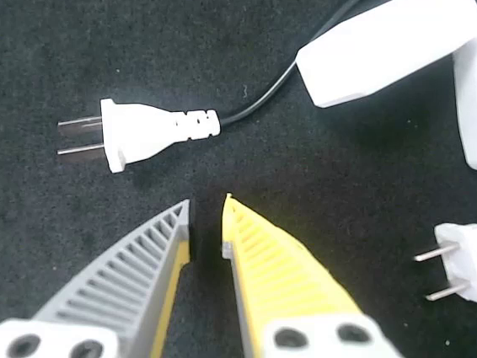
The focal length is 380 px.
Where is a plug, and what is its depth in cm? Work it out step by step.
Pixel: (464, 243)
Opposite edges: (451, 223), (451, 294)
Size in the image = 294 - 223 = 71 px
Physical size: about 2.3 cm
Depth = focal length * physical size / size in the image = 380 * 2.3 / 71 = 12.3 cm
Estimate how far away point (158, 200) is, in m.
0.137
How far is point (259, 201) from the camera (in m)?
0.136
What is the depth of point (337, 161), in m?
0.137
